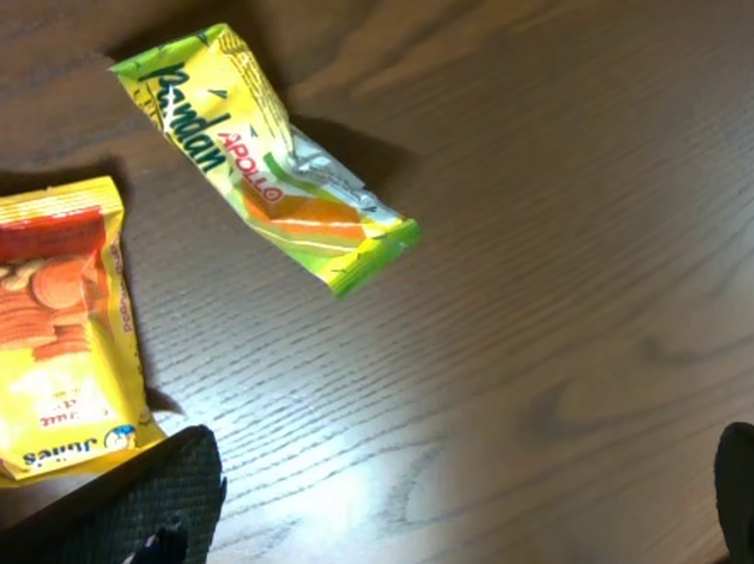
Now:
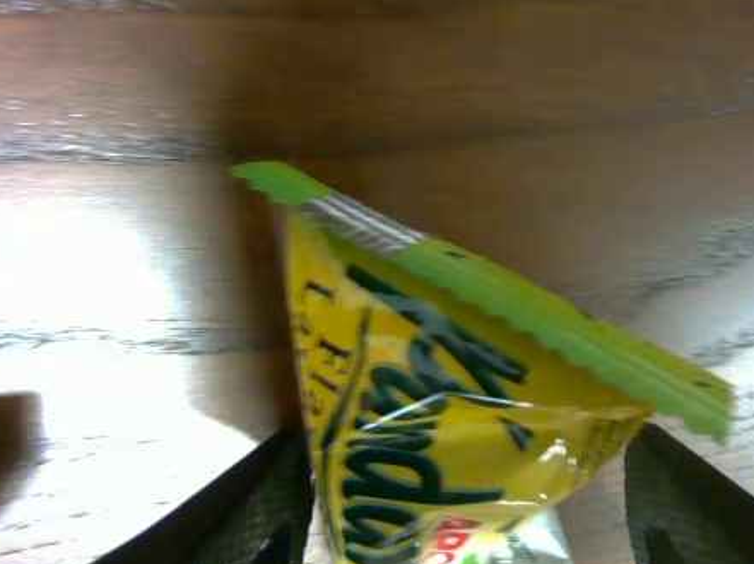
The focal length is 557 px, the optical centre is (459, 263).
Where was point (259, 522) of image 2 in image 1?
on the gripper
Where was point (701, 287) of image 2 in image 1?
[358, 28]
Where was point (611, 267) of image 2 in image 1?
[309, 33]
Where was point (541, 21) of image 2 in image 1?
out of view
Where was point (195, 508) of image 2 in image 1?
on the gripper
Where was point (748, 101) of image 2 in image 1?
out of view
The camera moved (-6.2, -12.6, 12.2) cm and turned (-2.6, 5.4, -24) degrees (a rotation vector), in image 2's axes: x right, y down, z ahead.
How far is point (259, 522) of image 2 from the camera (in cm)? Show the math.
In image 1: it moves with the camera, so can't triangulate
Depth ~ 7.5 cm
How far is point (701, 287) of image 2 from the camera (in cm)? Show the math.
In image 1: (358, 28)
Lens distortion: small
Without the rotation = (358, 28) rotated by (2.6, -5.4, 24) degrees = (416, -38)
Disparity in y = -38 - 287 = -325 px
Pixels from centre = -38 - 263 = -301 px
Depth = (focal length * move down - pixels from centre * move ahead) / disparity = (557 * (-12.6) - (-301) * 12.2) / (-325) = (-7018.2 - (-3672.2)) / (-325) = -3346 / (-325) = 10.3 cm
